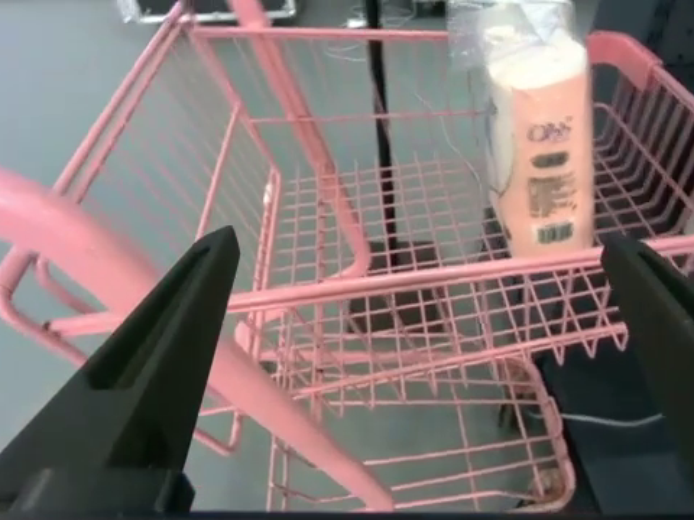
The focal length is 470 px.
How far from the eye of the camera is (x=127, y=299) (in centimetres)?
19.7

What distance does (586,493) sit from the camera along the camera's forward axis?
691 millimetres

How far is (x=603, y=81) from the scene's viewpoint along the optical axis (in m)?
0.536

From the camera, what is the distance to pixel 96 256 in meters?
0.185

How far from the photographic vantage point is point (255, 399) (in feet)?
0.858

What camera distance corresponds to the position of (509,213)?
0.389 metres

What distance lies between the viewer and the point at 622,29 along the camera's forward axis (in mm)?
517

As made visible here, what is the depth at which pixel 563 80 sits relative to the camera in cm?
28.9

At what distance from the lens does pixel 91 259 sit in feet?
0.605
